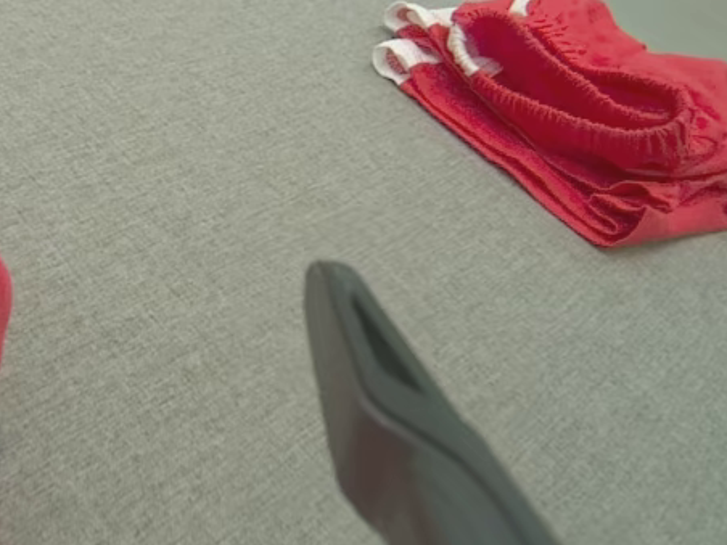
[request] Need to know the nearer one: the spot at 631,518 or the spot at 653,192.
[A] the spot at 631,518 [B] the spot at 653,192
[reply] A
[request] I wonder if the spot at 462,272 is further away from the camera than the spot at 460,467.
[A] No [B] Yes
[reply] B
[request] how much deeper in the frame is the spot at 415,249 than the spot at 180,303
[A] 0.066m [B] 0.126m
[reply] A
[request] Say the depth of the spot at 143,418.
[A] 0.195m [B] 0.366m
[reply] A
